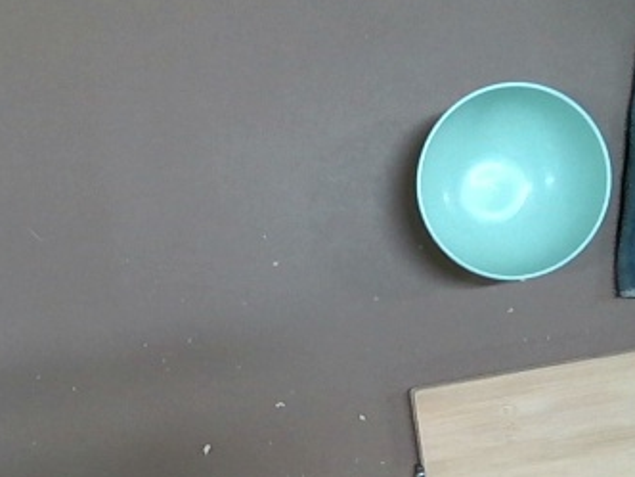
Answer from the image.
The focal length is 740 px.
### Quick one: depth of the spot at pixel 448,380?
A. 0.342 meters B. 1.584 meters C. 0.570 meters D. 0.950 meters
C

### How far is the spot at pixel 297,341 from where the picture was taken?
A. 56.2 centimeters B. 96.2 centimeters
A

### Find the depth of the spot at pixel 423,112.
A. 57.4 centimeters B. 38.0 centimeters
A

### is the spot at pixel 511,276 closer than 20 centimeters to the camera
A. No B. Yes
A

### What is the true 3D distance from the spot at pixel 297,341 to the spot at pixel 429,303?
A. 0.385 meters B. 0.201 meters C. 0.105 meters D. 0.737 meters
C

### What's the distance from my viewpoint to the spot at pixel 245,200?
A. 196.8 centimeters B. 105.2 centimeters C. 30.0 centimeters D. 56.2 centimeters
D

